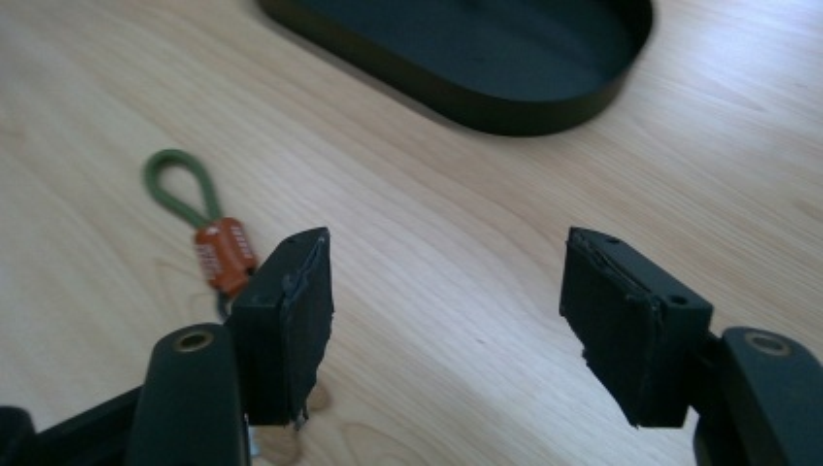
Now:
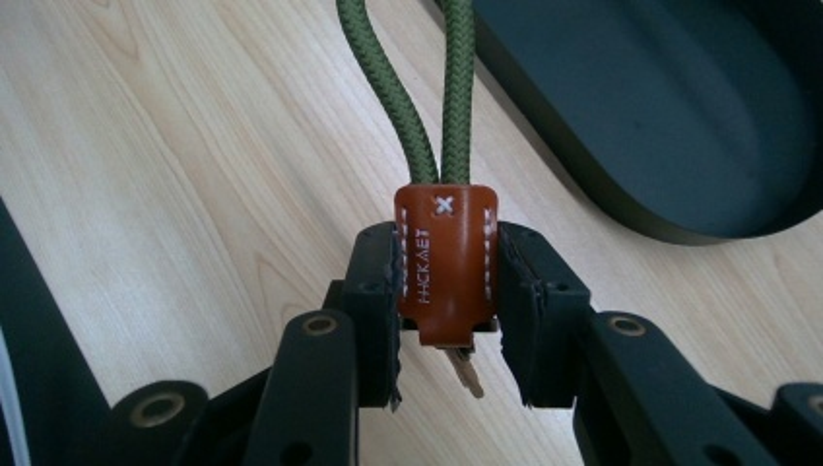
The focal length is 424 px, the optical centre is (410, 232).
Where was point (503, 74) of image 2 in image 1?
[351, 53]
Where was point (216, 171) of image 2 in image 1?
[107, 202]
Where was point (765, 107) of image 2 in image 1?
[576, 21]
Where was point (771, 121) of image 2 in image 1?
[585, 28]
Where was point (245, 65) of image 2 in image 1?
[126, 114]
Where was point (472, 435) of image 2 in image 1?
[414, 361]
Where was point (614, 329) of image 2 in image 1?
on the gripper
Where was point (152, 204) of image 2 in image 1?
[44, 248]
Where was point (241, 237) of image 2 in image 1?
[139, 250]
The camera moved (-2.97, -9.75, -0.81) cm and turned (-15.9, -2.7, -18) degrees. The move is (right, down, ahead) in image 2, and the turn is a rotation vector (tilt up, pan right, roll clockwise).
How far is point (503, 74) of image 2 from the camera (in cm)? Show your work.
Same point in image 1: (351, 53)
Lens distortion: small
Without the rotation = (351, 53) rotated by (15.9, 2.7, 18) degrees = (451, -115)
Parallax in y = -115 - 74 = -189 px
Pixels from centre = -115 - 232 = -347 px
Depth = (focal length * move down - pixels from centre * move ahead) / parallax = (424 * (-9.75) - (-347) * (-0.81)) / (-189) = (-4134 - 281.07) / (-189) = -4415.07 / (-189) = 23.4 cm
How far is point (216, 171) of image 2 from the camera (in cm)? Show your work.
Same point in image 1: (107, 202)
Lens distortion: small
Without the rotation = (107, 202) rotated by (15.9, 2.7, 18) degrees = (154, -15)
Parallax in y = -15 - 171 = -186 px
Pixels from centre = -15 - 232 = -247 px
Depth = (focal length * move down - pixels from centre * move ahead) / parallax = (424 * (-9.75) - (-247) * (-0.81)) / (-186) = (-4134 - 200.07) / (-186) = -4334.07 / (-186) = 23.3 cm
